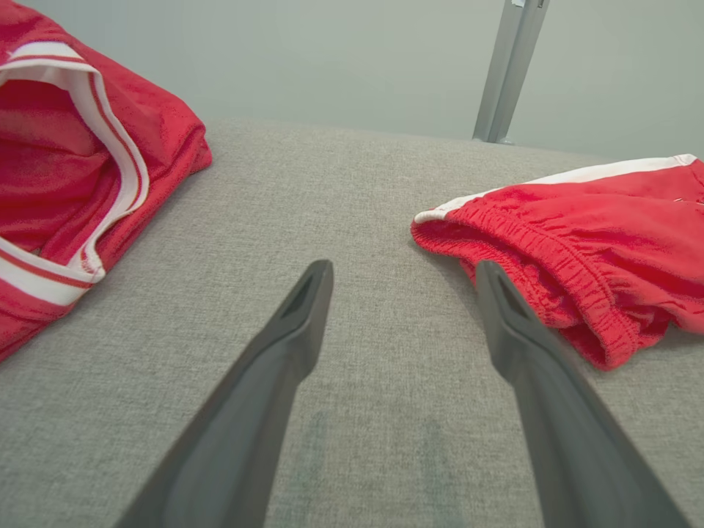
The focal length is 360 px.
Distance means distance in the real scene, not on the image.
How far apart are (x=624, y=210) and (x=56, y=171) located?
0.309m

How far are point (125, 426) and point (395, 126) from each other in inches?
25.31

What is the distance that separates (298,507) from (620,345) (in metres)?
0.151

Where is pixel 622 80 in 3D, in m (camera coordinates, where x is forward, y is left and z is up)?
(0.573, -0.488, 0.334)

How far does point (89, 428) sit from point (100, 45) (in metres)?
0.744

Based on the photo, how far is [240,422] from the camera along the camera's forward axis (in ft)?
0.217

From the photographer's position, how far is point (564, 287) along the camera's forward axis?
0.156m

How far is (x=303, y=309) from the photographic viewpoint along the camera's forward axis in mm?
90

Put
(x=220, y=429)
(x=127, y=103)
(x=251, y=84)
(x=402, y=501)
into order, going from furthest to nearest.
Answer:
1. (x=251, y=84)
2. (x=127, y=103)
3. (x=402, y=501)
4. (x=220, y=429)

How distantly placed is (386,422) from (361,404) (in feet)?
0.043

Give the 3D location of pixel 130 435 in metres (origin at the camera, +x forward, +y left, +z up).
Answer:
(0.153, 0.089, -0.069)

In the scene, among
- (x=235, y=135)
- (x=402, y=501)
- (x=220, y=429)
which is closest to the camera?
(x=220, y=429)

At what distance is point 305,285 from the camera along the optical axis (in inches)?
3.88

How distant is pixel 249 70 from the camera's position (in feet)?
2.105

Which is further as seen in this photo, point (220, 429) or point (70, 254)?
point (70, 254)

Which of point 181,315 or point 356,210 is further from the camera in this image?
point 356,210

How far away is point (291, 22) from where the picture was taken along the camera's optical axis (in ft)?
1.906

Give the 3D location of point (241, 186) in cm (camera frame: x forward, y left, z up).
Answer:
(27.4, 8.1, 5.8)

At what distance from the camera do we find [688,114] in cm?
58.9

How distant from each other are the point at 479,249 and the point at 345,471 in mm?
123

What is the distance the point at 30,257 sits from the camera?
0.577 feet

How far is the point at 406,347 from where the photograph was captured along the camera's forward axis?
17.7 cm

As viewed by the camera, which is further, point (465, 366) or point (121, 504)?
point (465, 366)
